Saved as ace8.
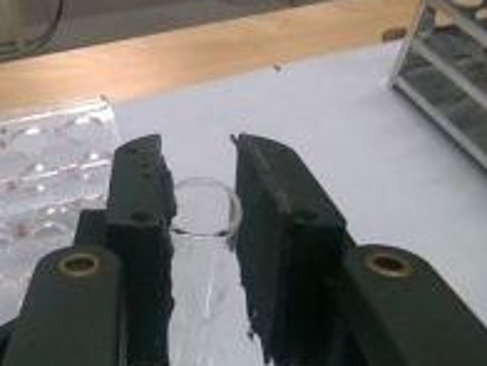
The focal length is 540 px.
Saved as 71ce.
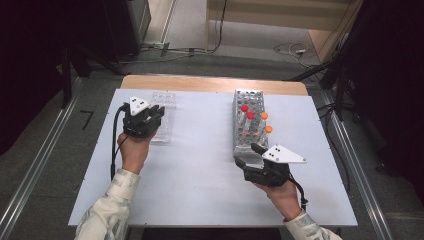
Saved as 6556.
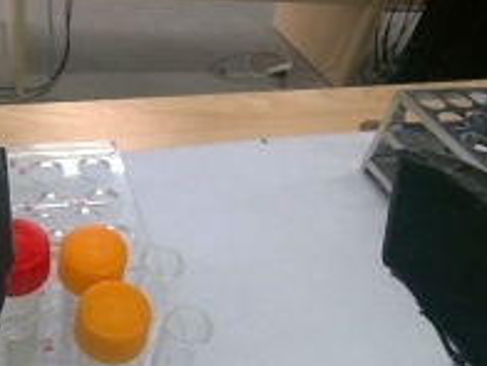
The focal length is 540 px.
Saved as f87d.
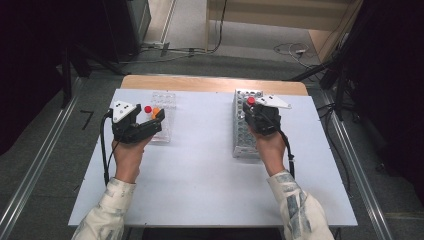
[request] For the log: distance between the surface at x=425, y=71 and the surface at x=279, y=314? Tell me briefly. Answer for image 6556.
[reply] It comes to 136.3cm.
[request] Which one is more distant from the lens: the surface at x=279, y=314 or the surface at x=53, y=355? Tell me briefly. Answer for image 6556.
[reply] The more distant is the surface at x=279, y=314.
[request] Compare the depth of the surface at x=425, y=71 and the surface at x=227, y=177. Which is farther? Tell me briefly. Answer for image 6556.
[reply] It would be the surface at x=425, y=71.
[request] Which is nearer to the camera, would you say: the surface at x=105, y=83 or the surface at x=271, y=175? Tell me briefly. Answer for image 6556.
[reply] The surface at x=271, y=175 is in front.
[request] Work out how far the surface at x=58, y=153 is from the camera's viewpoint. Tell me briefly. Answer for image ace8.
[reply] Close to 21.6cm.
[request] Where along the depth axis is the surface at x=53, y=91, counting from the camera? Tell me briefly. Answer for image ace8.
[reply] The surface at x=53, y=91 sits about 38.5cm away.
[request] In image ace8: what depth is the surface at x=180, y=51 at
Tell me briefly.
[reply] It's about 44.2cm away.
